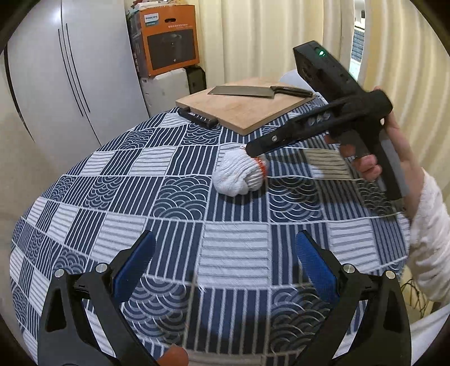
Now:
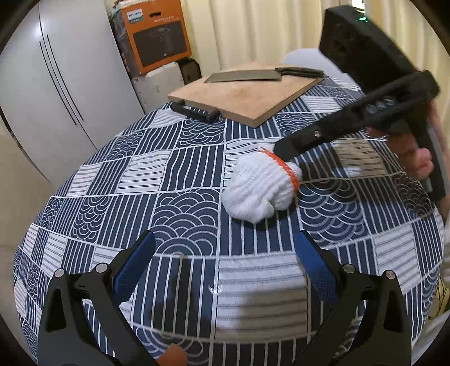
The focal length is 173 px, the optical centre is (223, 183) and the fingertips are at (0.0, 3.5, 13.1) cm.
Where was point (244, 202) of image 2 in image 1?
[226, 180]
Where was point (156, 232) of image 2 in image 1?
[160, 204]
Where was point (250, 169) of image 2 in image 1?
[232, 159]
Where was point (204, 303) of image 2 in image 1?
[191, 254]
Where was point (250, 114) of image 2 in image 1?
[242, 125]
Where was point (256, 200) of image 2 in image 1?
[234, 178]
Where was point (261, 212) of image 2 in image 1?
[238, 188]
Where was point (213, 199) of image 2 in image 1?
[205, 183]
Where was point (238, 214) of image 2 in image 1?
[222, 189]
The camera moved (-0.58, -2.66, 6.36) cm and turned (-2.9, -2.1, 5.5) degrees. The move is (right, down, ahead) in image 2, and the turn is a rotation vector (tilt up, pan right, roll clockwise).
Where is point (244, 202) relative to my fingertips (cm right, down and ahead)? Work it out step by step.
Same point in image 1: (226, 180)
Lens distortion: small
With the camera's turn undone = (226, 180) rotated by (2.9, 2.1, -5.5) degrees = (232, 171)
Shift in y = 171 - 202 = -31 px
Pixels from centre = 171 - 183 = -12 px
Depth = (focal length · move down - pixels from centre · move ahead) / shift = (173 · (-2.66) - (-12) · 6.36) / (-31) = (-460.18 - (-76.32)) / (-31) = -383.86 / (-31) = 12.4 cm
Right of the camera = (x - centre x) · depth / focal length = (244 - 223) · 12.4 / 173 = 1.5 cm
Down from the camera = (y - centre y) · depth / focal length = (202 - 183) · 12.4 / 173 = 1.4 cm
Offset = (right, down, depth) - fingertips = (1.5, 1.4, 12.4) - (0.0, 3.5, 13.1) = (1.5, -2.1, -0.7) cm
Between the fingers? no
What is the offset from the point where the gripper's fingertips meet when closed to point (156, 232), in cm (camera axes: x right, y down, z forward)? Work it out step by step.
Same point in image 1: (160, 204)
Lens distortion: too large to triangulate
Depth ≈ 16.0 cm
Right of the camera ≈ -6.8 cm
Down from the camera ≈ 5.0 cm
Offset = (right, down, depth) - fingertips = (-6.8, 5.0, 16.0) - (0.0, 3.5, 13.1) = (-6.8, 1.5, 2.9) cm
Between the fingers? no
